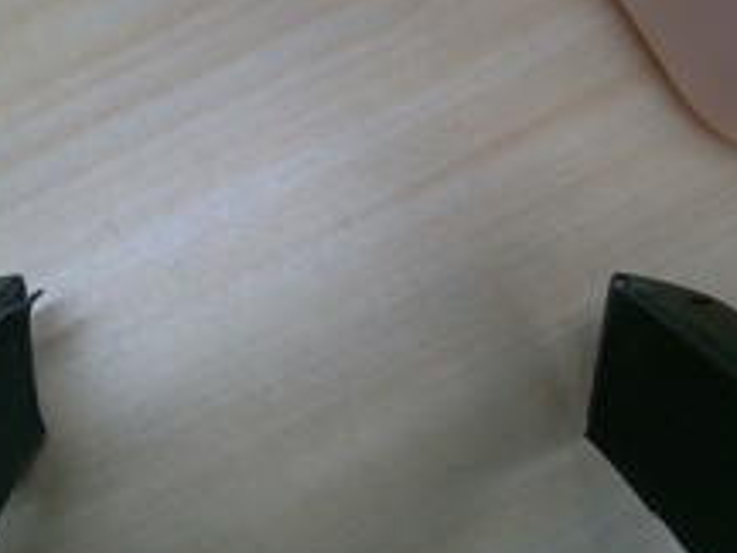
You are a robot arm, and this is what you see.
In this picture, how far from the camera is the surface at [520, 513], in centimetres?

11.2 cm.

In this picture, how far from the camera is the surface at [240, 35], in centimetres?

11.6 cm.

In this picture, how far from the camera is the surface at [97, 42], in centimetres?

11.1 cm.

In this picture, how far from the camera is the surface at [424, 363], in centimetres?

11.3 cm.

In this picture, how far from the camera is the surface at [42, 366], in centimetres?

10.0 cm.

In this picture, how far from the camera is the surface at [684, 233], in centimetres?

12.5 cm.

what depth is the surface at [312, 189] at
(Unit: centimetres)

11.4 cm.

